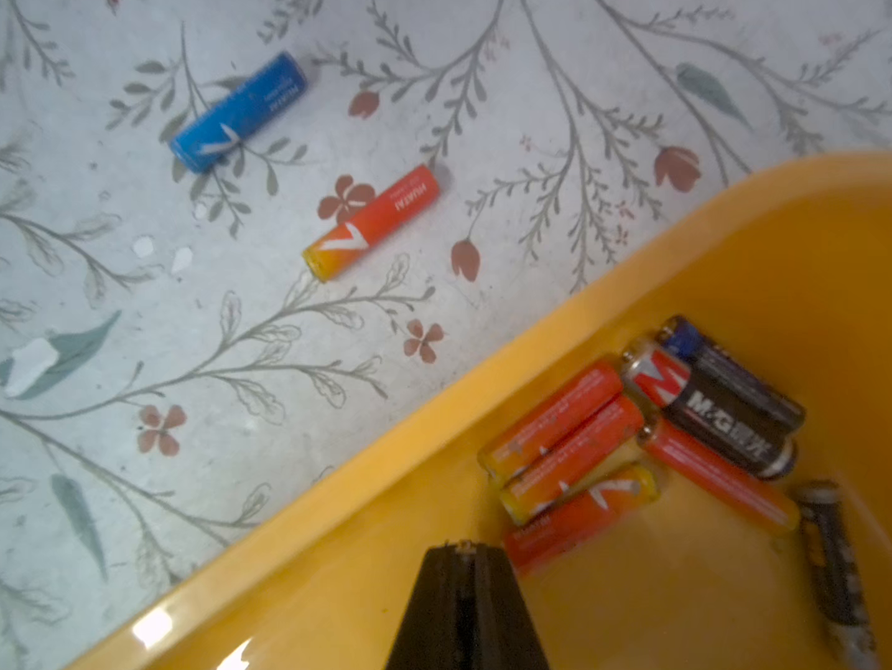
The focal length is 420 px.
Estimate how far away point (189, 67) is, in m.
0.14
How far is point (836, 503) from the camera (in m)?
0.12
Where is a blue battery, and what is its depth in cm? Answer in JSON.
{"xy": [277, 86], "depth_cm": 12.7}
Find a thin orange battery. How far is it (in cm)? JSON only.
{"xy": [359, 233], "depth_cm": 12.2}
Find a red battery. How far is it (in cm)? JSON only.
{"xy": [666, 441], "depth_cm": 11.4}
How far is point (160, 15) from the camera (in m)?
0.14
